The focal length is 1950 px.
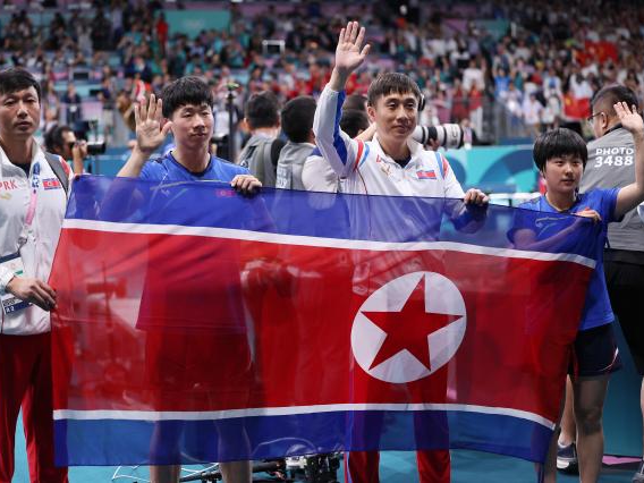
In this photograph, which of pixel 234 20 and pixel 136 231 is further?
pixel 234 20

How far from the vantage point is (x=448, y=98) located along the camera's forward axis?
4458cm

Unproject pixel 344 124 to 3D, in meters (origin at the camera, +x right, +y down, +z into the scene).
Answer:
(0.13, -0.69, 11.48)

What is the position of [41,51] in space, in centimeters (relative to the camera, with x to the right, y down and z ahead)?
(-639, -433, 4450)

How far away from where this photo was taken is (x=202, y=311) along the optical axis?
297 inches

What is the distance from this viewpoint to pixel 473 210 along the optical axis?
801 cm

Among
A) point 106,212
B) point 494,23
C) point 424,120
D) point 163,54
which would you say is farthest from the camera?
point 494,23

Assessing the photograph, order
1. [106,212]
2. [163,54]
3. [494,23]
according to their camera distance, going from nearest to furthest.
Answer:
[106,212] → [163,54] → [494,23]

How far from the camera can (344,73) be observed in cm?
759

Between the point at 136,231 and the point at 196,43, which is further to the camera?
the point at 196,43

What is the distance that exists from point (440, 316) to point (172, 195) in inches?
48.0

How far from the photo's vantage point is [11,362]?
760cm

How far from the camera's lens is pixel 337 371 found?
7821 mm

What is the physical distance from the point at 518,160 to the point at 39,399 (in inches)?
875

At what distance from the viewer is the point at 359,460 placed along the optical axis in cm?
824

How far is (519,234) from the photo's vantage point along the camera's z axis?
8.15 metres

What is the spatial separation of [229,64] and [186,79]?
39.8m

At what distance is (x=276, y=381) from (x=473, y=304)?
92 centimetres

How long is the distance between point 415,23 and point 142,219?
52777mm

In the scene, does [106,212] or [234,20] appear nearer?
[106,212]

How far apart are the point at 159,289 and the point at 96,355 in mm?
347

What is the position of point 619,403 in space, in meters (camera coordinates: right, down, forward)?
(1.67, 0.91, 10.97)

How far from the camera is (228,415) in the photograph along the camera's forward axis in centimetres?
762
